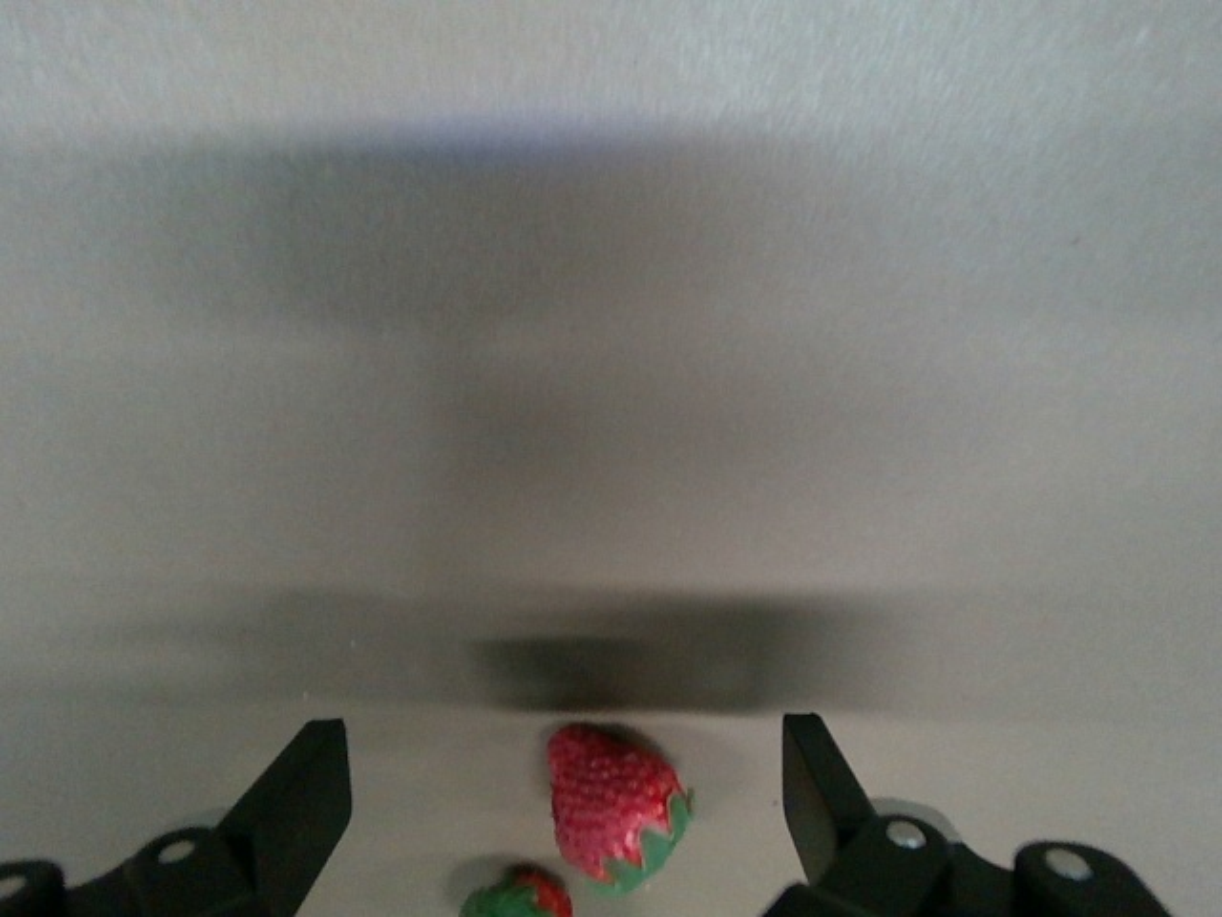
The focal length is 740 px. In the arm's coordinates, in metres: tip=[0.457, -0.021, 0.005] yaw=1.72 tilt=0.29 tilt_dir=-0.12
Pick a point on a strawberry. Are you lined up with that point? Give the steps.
Strawberry: pixel (621, 803)
Where the gripper would land: (574, 691)
Offset right in the picture ~ 0.012 m
Offset up in the picture ~ -0.014 m
Picture right, in the arm's axes = (cos(yaw), sin(yaw)) = (cos(1.72), sin(1.72)) = (-0.149, 0.989)
Picture up, in the arm's axes = (-sin(yaw), cos(yaw)) = (-0.989, -0.149)
Move = offset right * picture right + offset up * picture up = 0.012 * (-0.149, 0.989) + (-0.014) * (-0.989, -0.149) = (0.012, 0.014) m
New position = tip + move = (0.457, -0.021) + (0.012, 0.014) = (0.469, -0.007) m
Distance to move = sqrt(0.012**2 + 0.014**2) = 0.018 m
Lined up (within 0.02 m)? 0.018 < 0.02, so yes
